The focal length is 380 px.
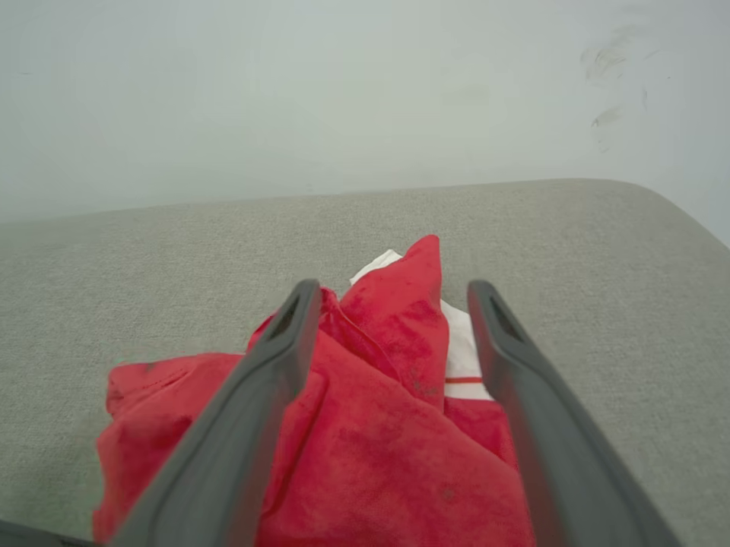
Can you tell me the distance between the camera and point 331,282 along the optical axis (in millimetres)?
310

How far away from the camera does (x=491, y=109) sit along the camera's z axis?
21.09 inches

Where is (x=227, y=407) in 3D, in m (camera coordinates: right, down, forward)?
(-0.026, 0.025, 0.071)

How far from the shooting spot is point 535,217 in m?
0.367

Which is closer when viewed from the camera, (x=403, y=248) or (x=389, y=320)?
(x=389, y=320)

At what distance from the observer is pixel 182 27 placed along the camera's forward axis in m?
0.492

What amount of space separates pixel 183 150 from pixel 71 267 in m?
0.292

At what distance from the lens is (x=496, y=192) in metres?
0.426

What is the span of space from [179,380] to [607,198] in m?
0.438

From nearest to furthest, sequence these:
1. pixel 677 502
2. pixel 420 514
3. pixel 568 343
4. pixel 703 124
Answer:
pixel 420 514, pixel 677 502, pixel 568 343, pixel 703 124

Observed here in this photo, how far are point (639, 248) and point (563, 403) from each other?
0.330 metres

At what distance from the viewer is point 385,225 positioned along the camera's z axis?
37.7 centimetres

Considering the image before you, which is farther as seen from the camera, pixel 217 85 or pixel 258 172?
pixel 258 172

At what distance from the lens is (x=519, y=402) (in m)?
0.071

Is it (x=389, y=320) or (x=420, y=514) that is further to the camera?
(x=389, y=320)

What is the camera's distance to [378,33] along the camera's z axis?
19.10 inches

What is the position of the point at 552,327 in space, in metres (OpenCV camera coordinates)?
(0.133, 0.039, 0.256)

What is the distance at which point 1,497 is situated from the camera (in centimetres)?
20.9

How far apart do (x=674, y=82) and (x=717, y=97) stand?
0.082 meters

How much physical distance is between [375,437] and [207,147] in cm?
56.5

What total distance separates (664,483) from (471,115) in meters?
0.505

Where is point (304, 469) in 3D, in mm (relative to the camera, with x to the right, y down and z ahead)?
(-27, 86, 165)

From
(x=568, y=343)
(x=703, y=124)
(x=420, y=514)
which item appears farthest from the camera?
(x=703, y=124)
